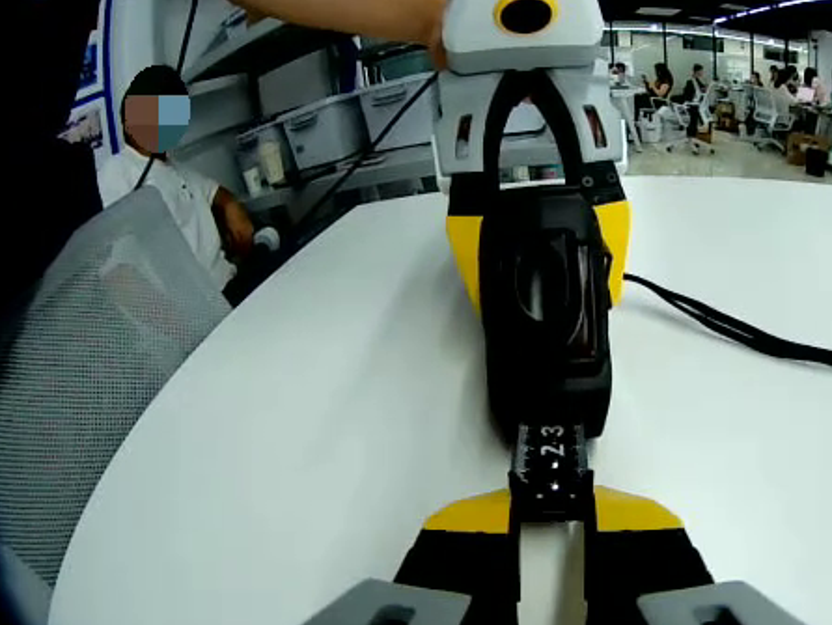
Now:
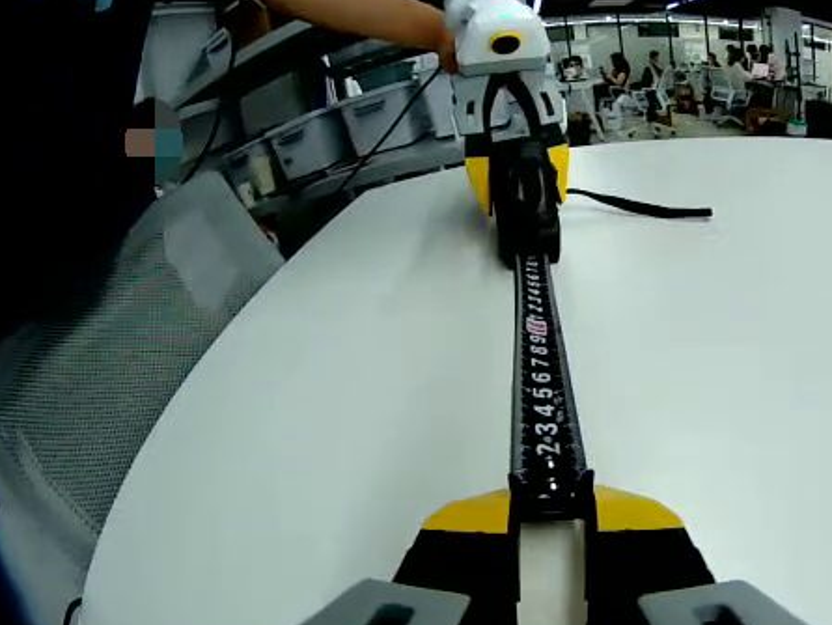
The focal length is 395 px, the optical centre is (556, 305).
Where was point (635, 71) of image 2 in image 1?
[677, 84]
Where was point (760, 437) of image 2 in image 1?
out of view
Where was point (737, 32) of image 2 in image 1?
[782, 53]
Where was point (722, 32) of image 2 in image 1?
[767, 52]
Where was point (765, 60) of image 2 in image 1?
[810, 84]
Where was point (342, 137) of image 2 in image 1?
[360, 127]
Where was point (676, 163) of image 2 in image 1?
[760, 223]
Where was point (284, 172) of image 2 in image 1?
[295, 160]
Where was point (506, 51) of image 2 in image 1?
[529, 28]
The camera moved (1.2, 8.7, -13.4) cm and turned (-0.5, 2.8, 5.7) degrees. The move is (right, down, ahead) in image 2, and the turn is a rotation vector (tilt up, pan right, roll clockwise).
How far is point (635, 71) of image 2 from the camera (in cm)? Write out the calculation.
In image 1: (677, 84)
Lens distortion: too large to triangulate
Estimated depth ~ 495.0 cm
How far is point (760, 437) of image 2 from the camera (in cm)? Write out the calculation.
In image 1: out of view, so can't triangulate
Estimated depth ~ 13.5 cm
